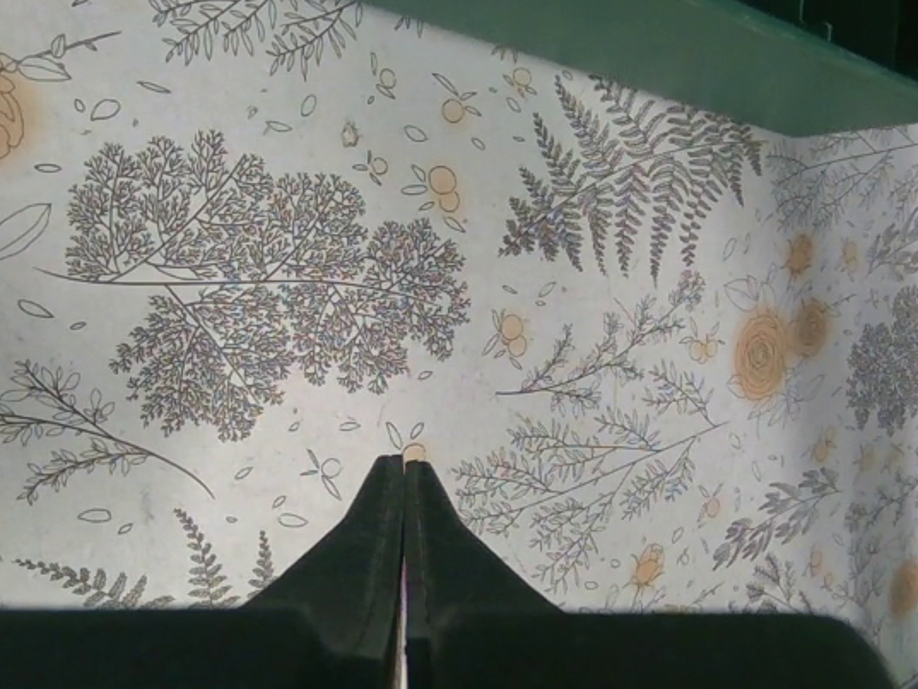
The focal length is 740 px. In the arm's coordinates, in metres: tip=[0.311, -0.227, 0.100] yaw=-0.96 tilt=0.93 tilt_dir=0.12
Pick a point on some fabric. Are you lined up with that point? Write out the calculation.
Fabric: pixel (166, 238)
Where the gripper would land if lowered vertically: (252, 418)
Error right in the picture ~ -0.025 m
Error up in the picture ~ 0.054 m
Picture right, in the arm's axes = (cos(yaw), sin(yaw)) = (cos(-0.96), sin(-0.96)) = (0.574, -0.819)
Picture up, in the arm's axes = (-sin(yaw), cos(yaw)) = (0.819, 0.574)
Move = error right * picture right + error up * picture up = -0.025 * (0.574, -0.819) + 0.054 * (0.819, 0.574) = (0.030, 0.051) m
New position = tip + move = (0.311, -0.227) + (0.030, 0.051) = (0.341, -0.176) m
Distance to move = sqrt(0.030**2 + 0.051**2) = 0.059 m
Lined up (within 0.02 m)? 0.059 >= 0.02, so no
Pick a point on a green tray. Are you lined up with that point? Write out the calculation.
Green tray: pixel (734, 55)
Where the gripper would land if lowered vertically: (252, 418)
Error right in the picture ~ 0.144 m
Error up in the picture ~ 0.119 m
Picture right, in the arm's axes = (cos(yaw), sin(yaw)) = (cos(-0.96), sin(-0.96)) = (0.574, -0.819)
Picture up, in the arm's axes = (-sin(yaw), cos(yaw)) = (0.819, 0.574)
Move = error right * picture right + error up * picture up = 0.144 * (0.574, -0.819) + 0.119 * (0.819, 0.574) = (0.180, -0.050) m
New position = tip + move = (0.311, -0.227) + (0.180, -0.050) = (0.491, -0.277) m
Distance to move = sqrt(0.180**2 + (-0.050)**2) = 0.187 m
Lined up (within 0.02 m)? 0.187 >= 0.02, so no
